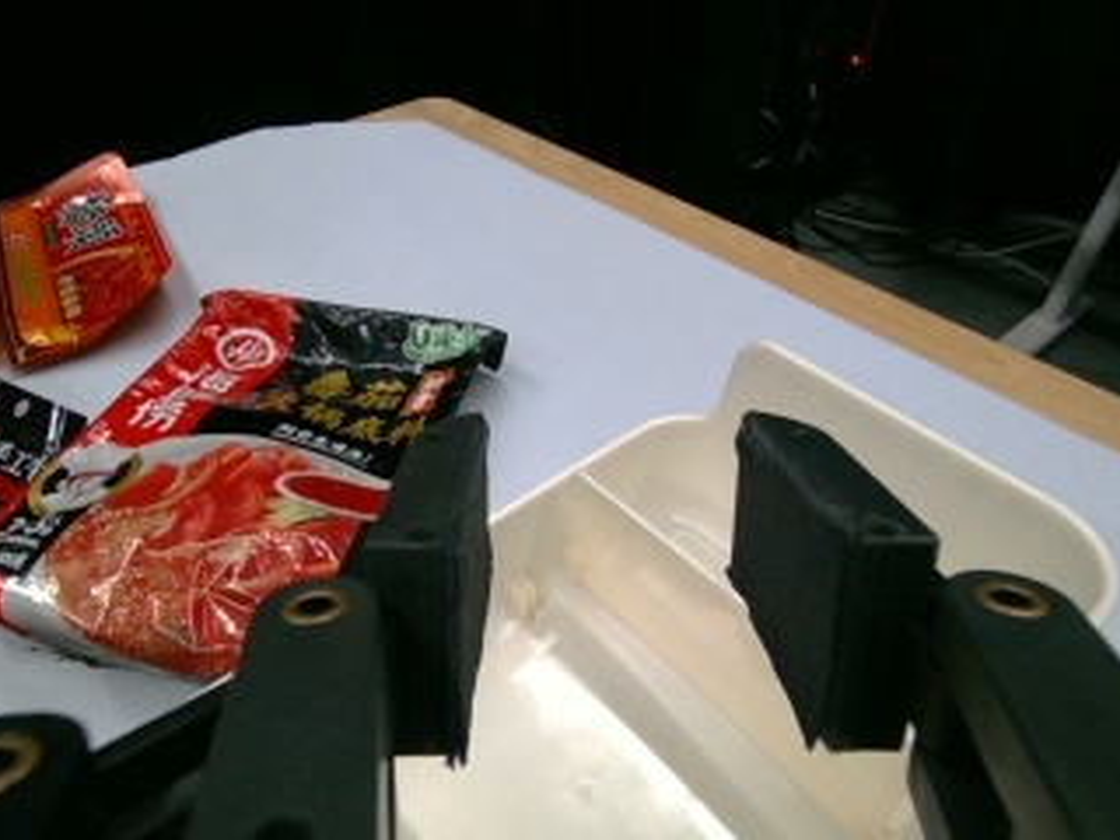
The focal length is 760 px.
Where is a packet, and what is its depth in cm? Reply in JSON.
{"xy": [208, 498], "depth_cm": 26.9}
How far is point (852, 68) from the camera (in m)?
1.877
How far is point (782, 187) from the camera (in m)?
1.790
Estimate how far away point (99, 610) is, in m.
0.237
